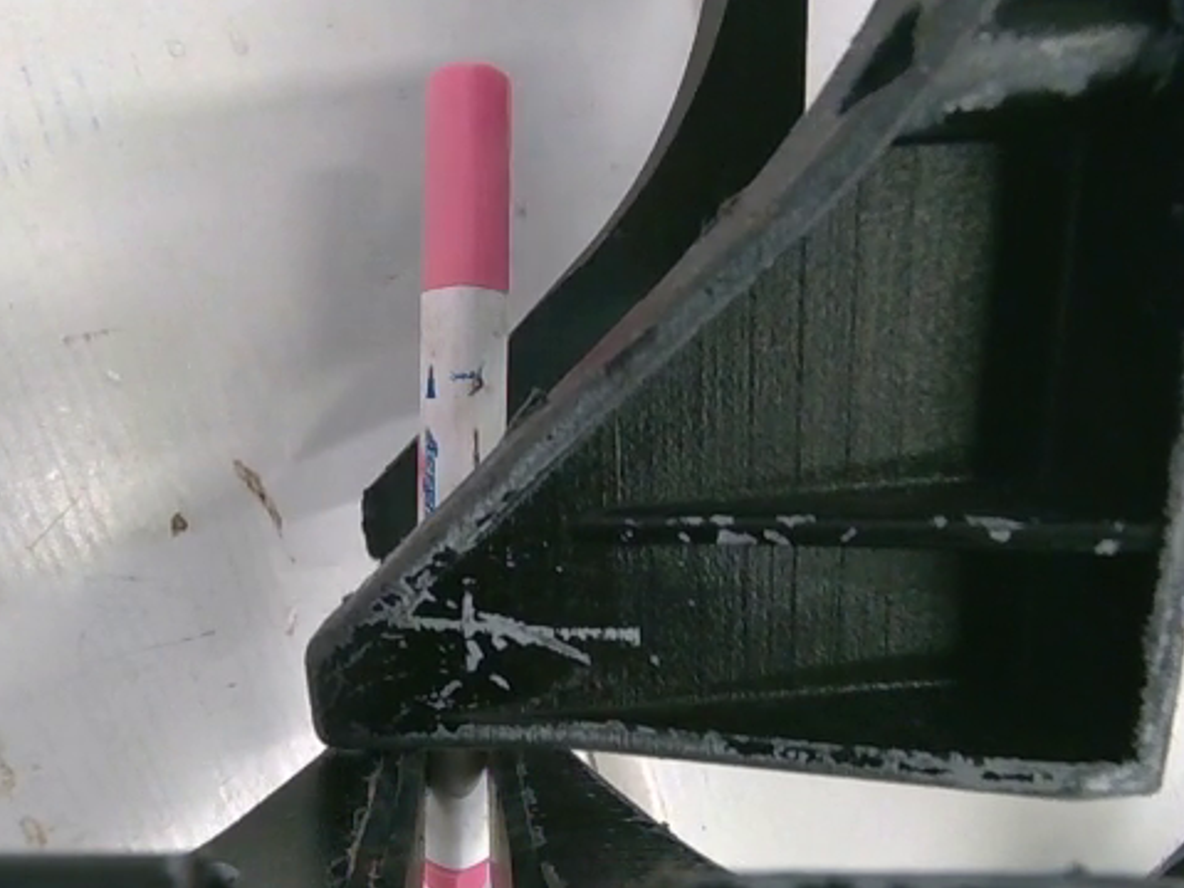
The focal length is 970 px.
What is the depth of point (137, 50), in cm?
17.2
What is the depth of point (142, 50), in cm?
17.2
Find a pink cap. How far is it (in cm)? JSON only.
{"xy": [468, 95], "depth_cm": 12.9}
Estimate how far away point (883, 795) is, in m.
0.276
